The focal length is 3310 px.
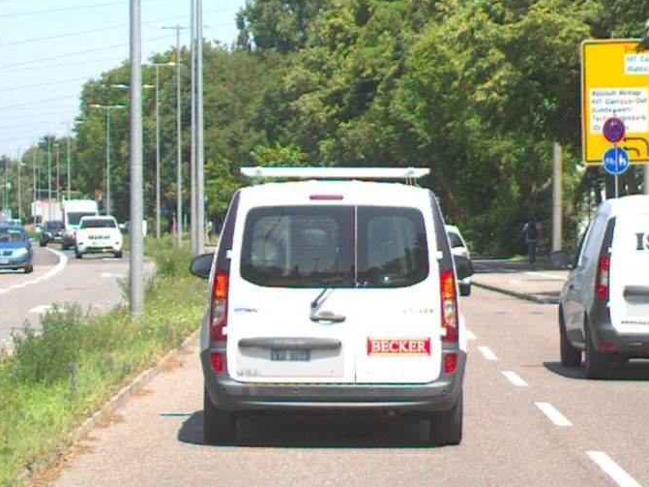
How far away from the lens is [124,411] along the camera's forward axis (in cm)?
2439

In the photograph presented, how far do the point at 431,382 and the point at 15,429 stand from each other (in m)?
2.68

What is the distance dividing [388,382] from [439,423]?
839 mm

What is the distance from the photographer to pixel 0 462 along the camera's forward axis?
1786cm

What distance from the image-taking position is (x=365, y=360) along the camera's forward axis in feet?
69.5

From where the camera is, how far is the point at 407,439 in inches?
909

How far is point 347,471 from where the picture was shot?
66.1 feet

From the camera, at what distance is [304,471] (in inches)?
793

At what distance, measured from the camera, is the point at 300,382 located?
21.2 meters

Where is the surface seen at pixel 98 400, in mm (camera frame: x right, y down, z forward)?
(-1581, 1086, 23171)

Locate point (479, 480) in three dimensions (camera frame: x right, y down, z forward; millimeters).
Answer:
(912, 1383, 19461)

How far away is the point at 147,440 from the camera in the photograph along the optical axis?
22770 millimetres

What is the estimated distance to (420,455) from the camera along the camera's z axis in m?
21.6

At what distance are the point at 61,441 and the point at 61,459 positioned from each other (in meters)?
1.17

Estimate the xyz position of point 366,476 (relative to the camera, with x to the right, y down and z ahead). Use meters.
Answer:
(0.25, 1.39, 19.85)
